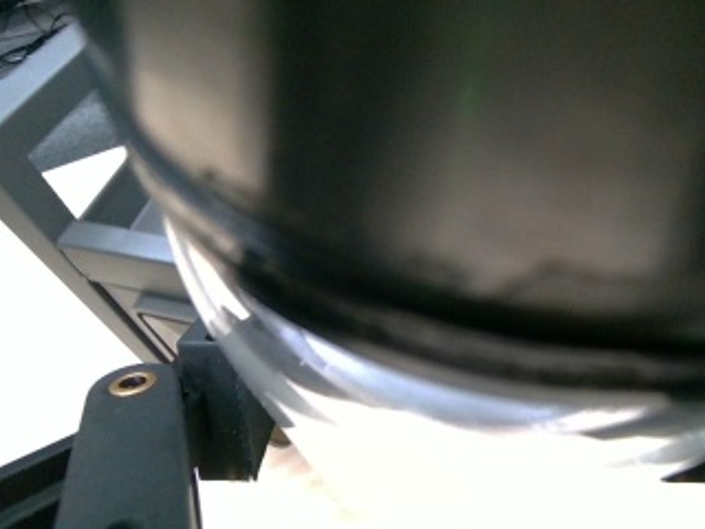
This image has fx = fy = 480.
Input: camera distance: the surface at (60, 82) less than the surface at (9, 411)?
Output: Yes
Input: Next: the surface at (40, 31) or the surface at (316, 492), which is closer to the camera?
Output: The surface at (316, 492)
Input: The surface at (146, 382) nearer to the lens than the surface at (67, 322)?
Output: Yes
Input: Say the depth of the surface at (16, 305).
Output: Approx. 33.1 cm
